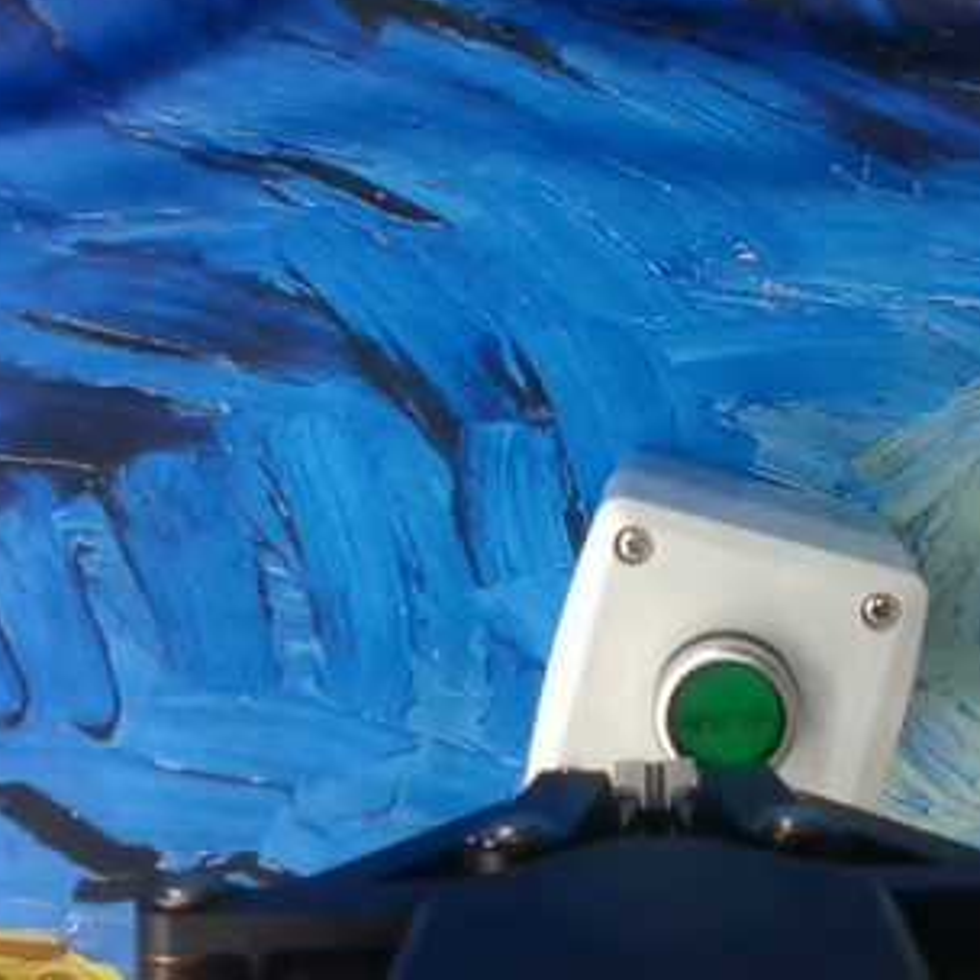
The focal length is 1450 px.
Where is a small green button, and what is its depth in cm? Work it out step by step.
Position in the image: (723, 701)
Edges: (668, 714), (784, 714)
Size in the image = 784 - 668 = 116 px
Physical size ≈ 2.3 cm
Distance from the camera = focal length * physical size / size in the image = 1450 * 2.3 / 116 = 28.7 cm
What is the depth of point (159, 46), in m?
0.360
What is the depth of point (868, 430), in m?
0.366
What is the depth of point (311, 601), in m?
0.374
